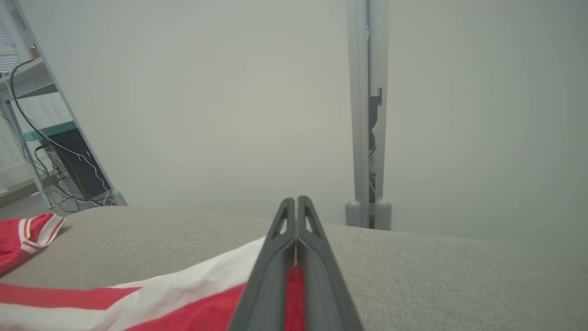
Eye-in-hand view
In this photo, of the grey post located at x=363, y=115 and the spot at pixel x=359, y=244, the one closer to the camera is the spot at pixel x=359, y=244.
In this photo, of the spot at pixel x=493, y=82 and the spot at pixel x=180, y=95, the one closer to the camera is the spot at pixel x=493, y=82.
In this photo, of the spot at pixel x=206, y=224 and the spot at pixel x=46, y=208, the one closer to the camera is the spot at pixel x=206, y=224.
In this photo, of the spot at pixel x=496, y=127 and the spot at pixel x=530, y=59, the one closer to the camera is the spot at pixel x=530, y=59.
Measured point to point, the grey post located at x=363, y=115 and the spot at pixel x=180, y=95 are 48.7 centimetres apart.
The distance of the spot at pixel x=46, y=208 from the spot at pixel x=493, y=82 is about 240.3 centimetres.
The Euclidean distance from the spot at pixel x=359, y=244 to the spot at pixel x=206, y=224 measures 23.6 centimetres.
